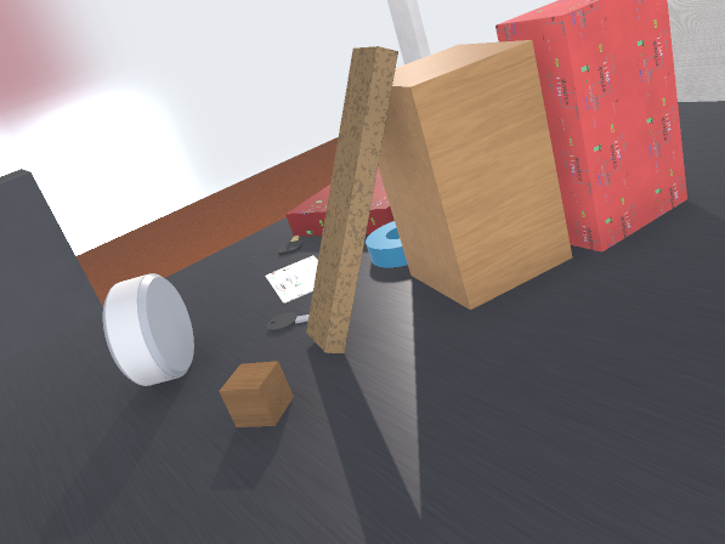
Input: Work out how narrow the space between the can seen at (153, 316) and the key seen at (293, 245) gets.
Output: 17.4 centimeters
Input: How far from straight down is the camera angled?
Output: 67 degrees
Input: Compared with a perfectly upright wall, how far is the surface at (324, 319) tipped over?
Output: 29 degrees
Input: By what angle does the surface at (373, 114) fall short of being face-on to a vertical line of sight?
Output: 89 degrees
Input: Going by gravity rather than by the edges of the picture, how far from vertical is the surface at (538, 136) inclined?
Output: 0 degrees
